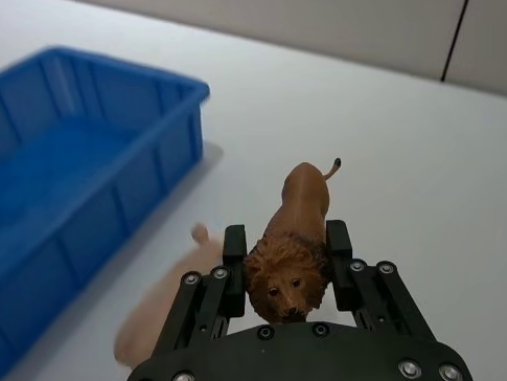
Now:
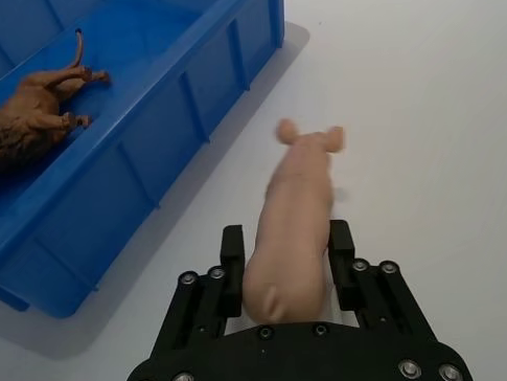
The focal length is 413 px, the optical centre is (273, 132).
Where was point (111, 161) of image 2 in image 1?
[51, 251]
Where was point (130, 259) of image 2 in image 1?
[57, 332]
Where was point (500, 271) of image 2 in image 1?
hidden
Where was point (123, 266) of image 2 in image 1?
[51, 338]
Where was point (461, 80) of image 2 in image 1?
[333, 189]
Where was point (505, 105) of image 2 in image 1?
[362, 208]
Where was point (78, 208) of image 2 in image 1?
[21, 286]
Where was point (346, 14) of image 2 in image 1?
[254, 136]
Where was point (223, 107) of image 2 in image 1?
[146, 209]
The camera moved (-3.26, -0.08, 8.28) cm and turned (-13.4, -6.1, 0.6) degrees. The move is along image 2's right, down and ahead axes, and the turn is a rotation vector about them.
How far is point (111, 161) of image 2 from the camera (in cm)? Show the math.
Same point in image 1: (51, 251)
Lens distortion: small
Corrected for the turn = (51, 251) rotated by (13.4, 6.1, -0.6) degrees = (113, 150)
Parallax in y = 150 − 161 = -11 px
Pixels from centre = 150 − 132 = 18 px
Depth = (focal length × move down − pixels from centre × move ahead) / parallax = (413 × (-0.08) − 18 × 8.28) / (-11) = (-33.04 − 149.04) / (-11) = -182.08 / (-11) = 16.6 cm
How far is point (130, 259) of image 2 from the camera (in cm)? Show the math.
Same point in image 1: (57, 332)
Lens distortion: small
Corrected for the turn = (57, 332) rotated by (13.4, 6.1, -0.6) degrees = (126, 219)
Parallax in y = 219 − 259 = -40 px
Pixels from centre = 219 − 132 = 87 px
Depth = (focal length × move down − pixels from centre × move ahead) / parallax = (413 × (-0.08) − 87 × 8.28) / (-40) = (-33.04 − 720.36) / (-40) = -753.4 / (-40) = 18.8 cm
